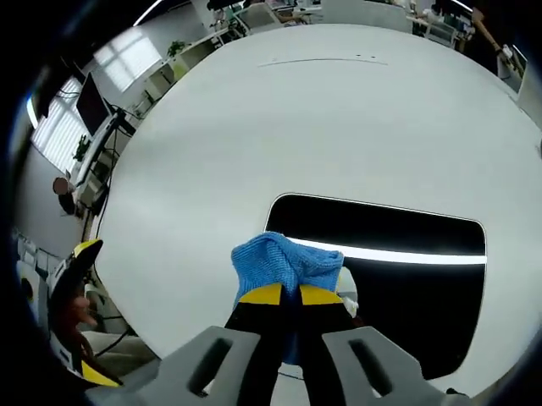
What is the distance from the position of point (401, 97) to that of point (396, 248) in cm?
23.0

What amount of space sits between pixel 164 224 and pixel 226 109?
0.693 feet

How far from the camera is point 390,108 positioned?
18.2 centimetres

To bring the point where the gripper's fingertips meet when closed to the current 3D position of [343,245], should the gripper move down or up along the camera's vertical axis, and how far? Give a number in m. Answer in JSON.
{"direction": "up", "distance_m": 0.023}

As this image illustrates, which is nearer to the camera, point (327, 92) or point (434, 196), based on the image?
point (434, 196)

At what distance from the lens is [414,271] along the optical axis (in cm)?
10.8

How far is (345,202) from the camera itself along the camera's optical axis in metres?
0.147

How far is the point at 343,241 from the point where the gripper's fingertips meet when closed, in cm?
4.8

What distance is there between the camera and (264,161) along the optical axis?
0.193m

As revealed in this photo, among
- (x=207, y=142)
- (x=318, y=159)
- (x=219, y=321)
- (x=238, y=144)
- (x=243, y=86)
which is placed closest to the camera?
(x=219, y=321)

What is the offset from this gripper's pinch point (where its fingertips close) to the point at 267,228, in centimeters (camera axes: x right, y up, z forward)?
(-2.4, 3.5, 2.9)

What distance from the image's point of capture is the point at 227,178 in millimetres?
197

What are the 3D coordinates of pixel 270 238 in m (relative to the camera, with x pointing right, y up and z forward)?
(-0.007, -0.022, 0.114)

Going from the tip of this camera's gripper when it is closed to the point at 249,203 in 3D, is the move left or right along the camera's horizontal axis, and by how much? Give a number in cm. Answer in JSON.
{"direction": "left", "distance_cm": 4.3}

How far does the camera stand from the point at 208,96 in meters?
0.315

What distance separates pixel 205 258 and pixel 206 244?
0.57 inches

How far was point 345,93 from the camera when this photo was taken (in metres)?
0.212

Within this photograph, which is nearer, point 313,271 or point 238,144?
point 313,271

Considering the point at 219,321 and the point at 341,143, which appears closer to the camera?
the point at 219,321

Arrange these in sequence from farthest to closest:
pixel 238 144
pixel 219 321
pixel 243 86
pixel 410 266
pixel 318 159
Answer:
pixel 243 86 → pixel 238 144 → pixel 318 159 → pixel 219 321 → pixel 410 266

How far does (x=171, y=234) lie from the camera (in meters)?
0.189

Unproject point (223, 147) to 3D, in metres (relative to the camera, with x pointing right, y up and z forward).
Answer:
(-0.077, 0.079, 0.222)

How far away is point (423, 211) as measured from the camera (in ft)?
0.416

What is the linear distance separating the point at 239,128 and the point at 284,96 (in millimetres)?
89

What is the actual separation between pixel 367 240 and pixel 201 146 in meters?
0.247

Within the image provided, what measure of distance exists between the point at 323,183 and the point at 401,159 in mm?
92

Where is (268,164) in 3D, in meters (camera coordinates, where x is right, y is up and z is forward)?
(-0.013, 0.045, 0.190)
